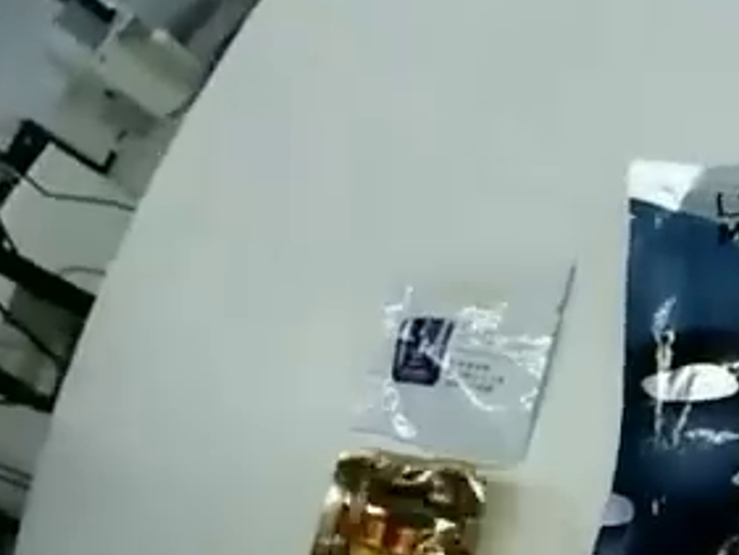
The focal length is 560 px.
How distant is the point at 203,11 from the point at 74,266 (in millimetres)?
1292

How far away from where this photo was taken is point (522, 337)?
159mm

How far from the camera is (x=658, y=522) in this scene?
0.339ft

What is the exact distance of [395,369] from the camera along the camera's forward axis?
18.4cm

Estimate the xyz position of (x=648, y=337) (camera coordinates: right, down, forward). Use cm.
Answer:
(7.0, 1.4, 12.7)

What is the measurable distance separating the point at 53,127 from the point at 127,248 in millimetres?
3900

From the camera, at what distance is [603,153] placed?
0.173 m

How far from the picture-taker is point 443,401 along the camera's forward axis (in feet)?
0.542

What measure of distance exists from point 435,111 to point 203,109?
325 mm

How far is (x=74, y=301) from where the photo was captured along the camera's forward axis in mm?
657

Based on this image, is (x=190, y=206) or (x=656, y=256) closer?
(x=656, y=256)

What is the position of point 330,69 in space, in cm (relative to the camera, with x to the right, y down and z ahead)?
(-2.6, -13.9, 35.2)

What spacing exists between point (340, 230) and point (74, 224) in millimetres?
1750

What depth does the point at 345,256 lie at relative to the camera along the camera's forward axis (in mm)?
234

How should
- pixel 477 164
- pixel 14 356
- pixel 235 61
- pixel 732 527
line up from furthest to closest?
1. pixel 14 356
2. pixel 235 61
3. pixel 477 164
4. pixel 732 527

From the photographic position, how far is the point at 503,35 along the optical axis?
245 millimetres

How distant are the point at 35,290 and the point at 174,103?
111.68 inches

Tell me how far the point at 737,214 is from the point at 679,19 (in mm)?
104

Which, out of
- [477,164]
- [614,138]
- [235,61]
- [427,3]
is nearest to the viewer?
[614,138]

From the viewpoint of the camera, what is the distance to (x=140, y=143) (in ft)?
11.654

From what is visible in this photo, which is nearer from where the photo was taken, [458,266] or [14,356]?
[458,266]

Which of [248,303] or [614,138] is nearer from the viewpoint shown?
[614,138]

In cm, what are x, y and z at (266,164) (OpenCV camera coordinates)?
(-6.3, -7.0, 33.4)
